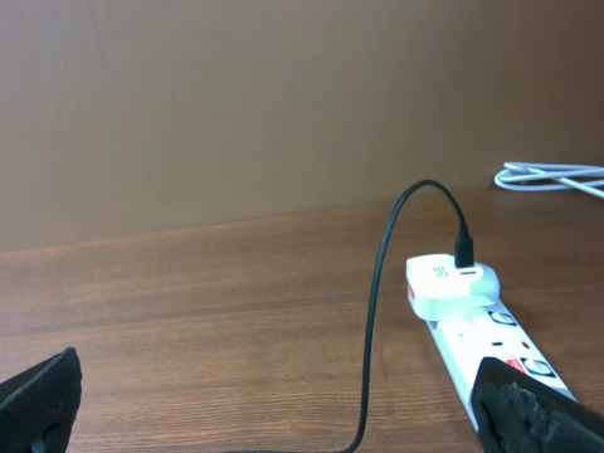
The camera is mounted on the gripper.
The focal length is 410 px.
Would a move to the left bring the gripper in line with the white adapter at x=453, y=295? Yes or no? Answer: No
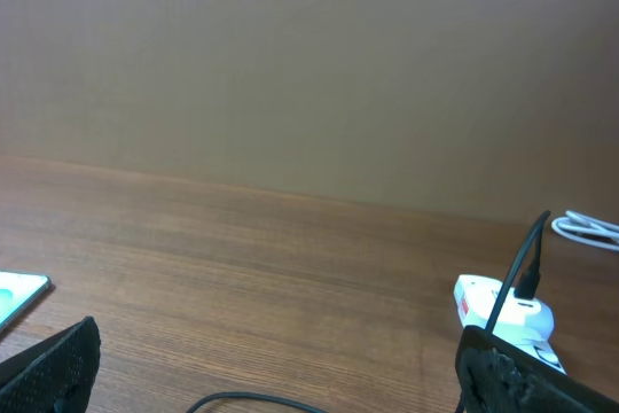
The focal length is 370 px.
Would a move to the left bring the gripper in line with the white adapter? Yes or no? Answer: No
